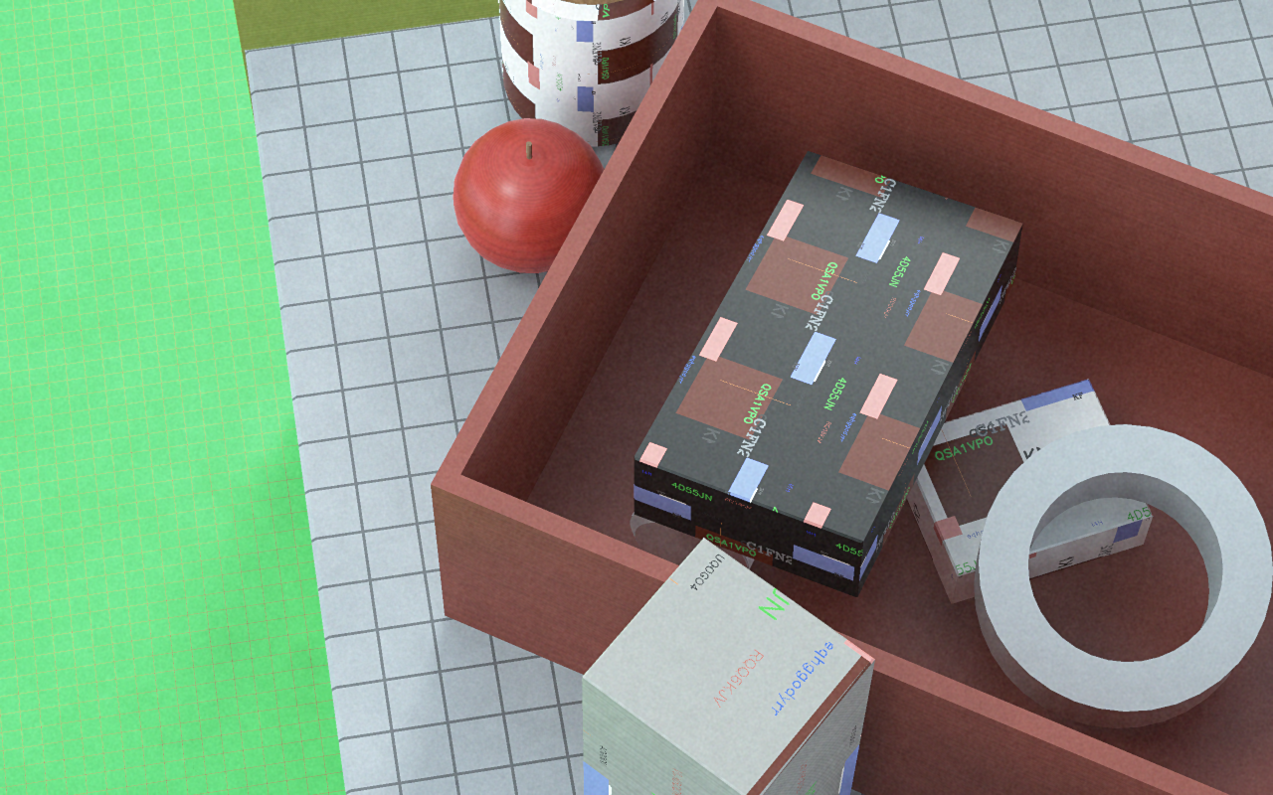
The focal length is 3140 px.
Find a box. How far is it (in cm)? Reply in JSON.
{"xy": [827, 373], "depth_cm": 124.3}
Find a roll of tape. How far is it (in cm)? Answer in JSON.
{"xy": [1160, 485], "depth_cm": 125.1}
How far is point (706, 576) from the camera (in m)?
1.105
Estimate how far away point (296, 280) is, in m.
1.385
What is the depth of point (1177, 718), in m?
1.285
